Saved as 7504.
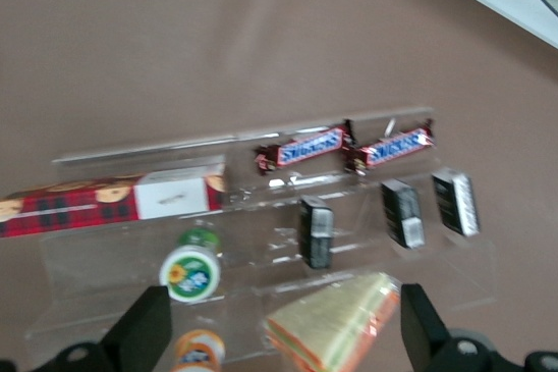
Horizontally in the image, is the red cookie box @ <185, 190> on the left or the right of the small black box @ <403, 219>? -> left
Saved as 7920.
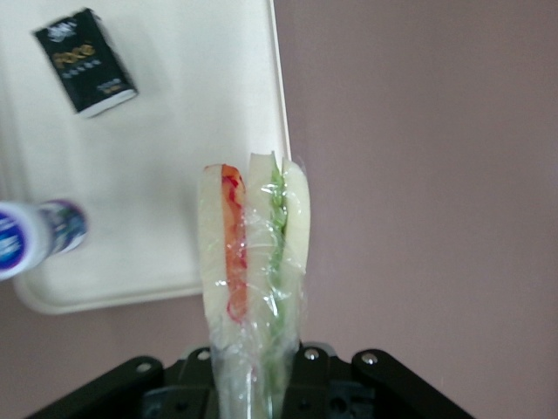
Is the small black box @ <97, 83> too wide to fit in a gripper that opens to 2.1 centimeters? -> yep
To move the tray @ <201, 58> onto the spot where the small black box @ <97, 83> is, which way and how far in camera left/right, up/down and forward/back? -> left 7.9 centimeters, down 3.6 centimeters and back 3.4 centimeters
